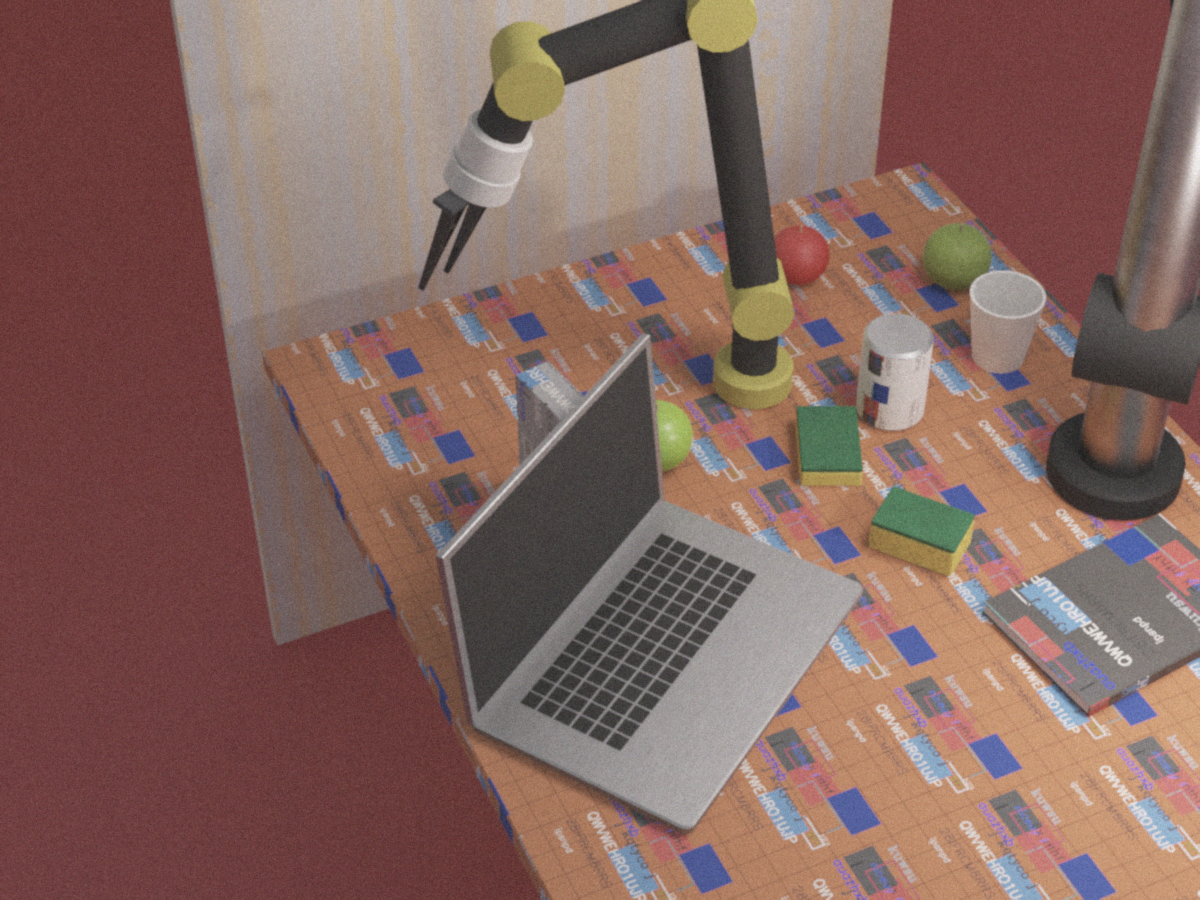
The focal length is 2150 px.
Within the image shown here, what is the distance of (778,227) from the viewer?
259.1 cm

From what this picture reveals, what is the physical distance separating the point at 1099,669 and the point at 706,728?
38.5 centimetres

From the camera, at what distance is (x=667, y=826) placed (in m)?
1.94

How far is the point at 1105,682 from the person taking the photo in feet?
6.72

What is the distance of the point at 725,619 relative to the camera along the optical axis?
211.2 cm

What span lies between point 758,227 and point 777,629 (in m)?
0.42

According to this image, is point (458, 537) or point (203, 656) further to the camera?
point (203, 656)

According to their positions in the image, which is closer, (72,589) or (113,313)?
(72,589)

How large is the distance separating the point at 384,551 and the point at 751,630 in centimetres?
38.8

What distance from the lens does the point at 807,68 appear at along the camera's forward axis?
8.778 ft

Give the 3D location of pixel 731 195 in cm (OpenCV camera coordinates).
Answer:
(13.3, -25.7, 217.3)

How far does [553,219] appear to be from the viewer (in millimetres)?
2656

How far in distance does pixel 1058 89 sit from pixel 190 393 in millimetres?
1679

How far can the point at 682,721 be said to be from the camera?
201.8cm

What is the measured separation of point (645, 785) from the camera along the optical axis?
1.96 meters

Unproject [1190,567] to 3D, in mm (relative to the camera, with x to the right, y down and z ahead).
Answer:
(593, 118, 2157)
